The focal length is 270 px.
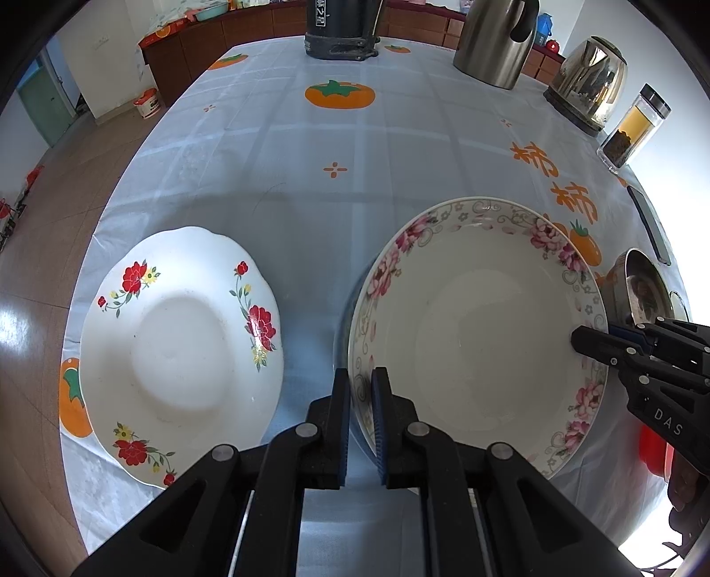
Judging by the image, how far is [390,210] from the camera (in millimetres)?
209

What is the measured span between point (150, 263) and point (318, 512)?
8.35 inches

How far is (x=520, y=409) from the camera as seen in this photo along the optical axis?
145 millimetres

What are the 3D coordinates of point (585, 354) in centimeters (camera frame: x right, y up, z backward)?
(15.3, -3.3, -13.4)

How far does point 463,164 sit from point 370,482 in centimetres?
28.8

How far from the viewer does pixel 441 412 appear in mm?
143

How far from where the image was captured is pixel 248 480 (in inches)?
2.41

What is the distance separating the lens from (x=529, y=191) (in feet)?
0.765

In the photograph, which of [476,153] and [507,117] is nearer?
[476,153]

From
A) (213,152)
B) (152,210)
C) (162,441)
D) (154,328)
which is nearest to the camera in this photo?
(162,441)

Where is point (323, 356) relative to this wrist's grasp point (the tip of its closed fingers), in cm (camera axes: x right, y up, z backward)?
(-2.1, 0.3, -3.8)

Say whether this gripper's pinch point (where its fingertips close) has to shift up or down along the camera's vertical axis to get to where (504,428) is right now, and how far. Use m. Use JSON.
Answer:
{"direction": "down", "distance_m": 0.042}

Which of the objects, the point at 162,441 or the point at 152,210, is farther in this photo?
the point at 152,210

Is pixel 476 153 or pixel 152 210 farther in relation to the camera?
pixel 476 153

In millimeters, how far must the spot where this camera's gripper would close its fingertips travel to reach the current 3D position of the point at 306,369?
48

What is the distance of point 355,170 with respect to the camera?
22.2cm

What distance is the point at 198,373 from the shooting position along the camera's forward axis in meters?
0.158

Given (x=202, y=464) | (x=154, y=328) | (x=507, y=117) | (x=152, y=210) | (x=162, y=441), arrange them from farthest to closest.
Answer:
(x=507, y=117)
(x=152, y=210)
(x=154, y=328)
(x=162, y=441)
(x=202, y=464)

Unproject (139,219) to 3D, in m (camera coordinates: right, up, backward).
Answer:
(-0.221, 0.088, -0.199)

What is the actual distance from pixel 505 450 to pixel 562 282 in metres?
0.141

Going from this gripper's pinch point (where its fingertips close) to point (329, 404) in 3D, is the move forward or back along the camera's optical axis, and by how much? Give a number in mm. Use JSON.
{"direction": "back", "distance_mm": 36}

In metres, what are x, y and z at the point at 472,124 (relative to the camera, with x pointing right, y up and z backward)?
(0.144, 0.228, -0.267)

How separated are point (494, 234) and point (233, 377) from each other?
0.188 meters

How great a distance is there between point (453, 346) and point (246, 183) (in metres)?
0.215

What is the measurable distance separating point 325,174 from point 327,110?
11.7 centimetres

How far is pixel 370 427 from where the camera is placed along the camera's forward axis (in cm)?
11.5

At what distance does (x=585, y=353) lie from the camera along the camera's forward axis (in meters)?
0.133
